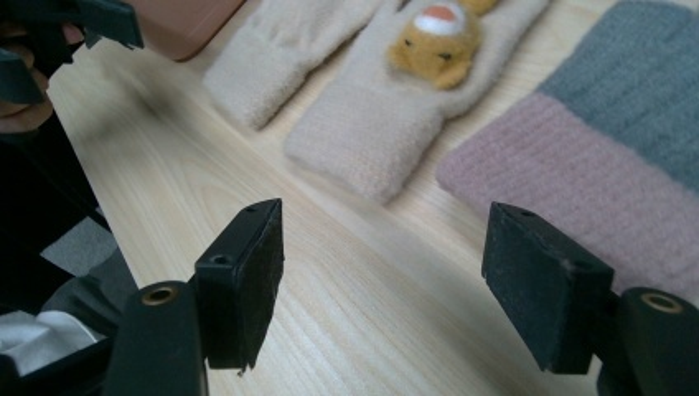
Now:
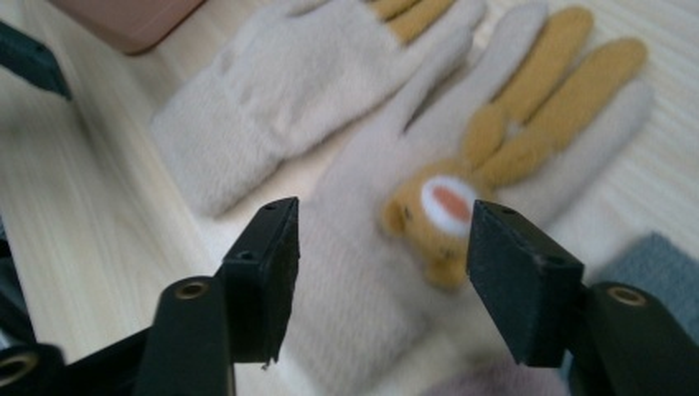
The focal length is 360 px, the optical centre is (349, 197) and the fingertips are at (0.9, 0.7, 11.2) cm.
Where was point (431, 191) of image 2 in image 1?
[423, 12]
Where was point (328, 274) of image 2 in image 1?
[355, 111]
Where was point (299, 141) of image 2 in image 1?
[319, 50]
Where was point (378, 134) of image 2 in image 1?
[379, 20]
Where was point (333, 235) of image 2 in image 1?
[354, 89]
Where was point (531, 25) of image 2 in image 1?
out of view
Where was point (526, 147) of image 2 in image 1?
out of view
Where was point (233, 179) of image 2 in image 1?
[271, 87]
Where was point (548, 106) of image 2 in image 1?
out of view
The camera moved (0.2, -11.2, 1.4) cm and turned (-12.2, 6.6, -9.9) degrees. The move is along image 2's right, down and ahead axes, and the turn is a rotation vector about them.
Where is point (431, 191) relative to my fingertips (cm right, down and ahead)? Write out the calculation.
Match in image 1: (423, 12)
Lens distortion: small
Corrected for the turn = (423, 12) rotated by (12.2, -6.6, 9.9) degrees = (429, -77)
Disparity in y = -77 - 191 = -268 px
Pixels from centre = -77 - 197 = -274 px
Depth = (focal length · move down - pixels from centre · move ahead) / disparity = (360 · (-11.2) - (-274) · 1.4) / (-268) = (-4032 - (-383.6)) / (-268) = -3648.4 / (-268) = 13.6 cm
Right of the camera = (x - centre x) · depth / focal length = (431 - 349) · 13.6 / 360 = 3.1 cm
Down from the camera = (y - centre y) · depth / focal length = (191 - 197) · 13.6 / 360 = -0.2 cm
From the fingertips = (right, down, depth) - fingertips = (3.1, -0.2, 13.6) - (0.9, 0.7, 11.2) = (2.2, -0.9, 2.4) cm
Between the fingers? no
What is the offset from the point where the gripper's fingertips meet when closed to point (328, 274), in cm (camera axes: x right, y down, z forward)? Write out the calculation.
Match in image 1: (355, 111)
Lens distortion: small
Corrected for the turn = (355, 111) rotated by (12.2, -6.6, 9.9) degrees = (335, 23)
Disparity in y = 23 - 274 = -251 px
Pixels from centre = 23 - 197 = -174 px
Depth = (focal length · move down - pixels from centre · move ahead) / disparity = (360 · (-11.2) - (-174) · 1.4) / (-251) = (-4032 - (-243.6)) / (-251) = -3788.4 / (-251) = 15.1 cm
Right of the camera = (x - centre x) · depth / focal length = (328 - 349) · 15.1 / 360 = -0.9 cm
Down from the camera = (y - centre y) · depth / focal length = (274 - 197) · 15.1 / 360 = 3.2 cm
From the fingertips = (right, down, depth) - fingertips = (-0.9, 3.2, 15.1) - (0.9, 0.7, 11.2) = (-1.8, 2.5, 3.9) cm
Between the fingers? no
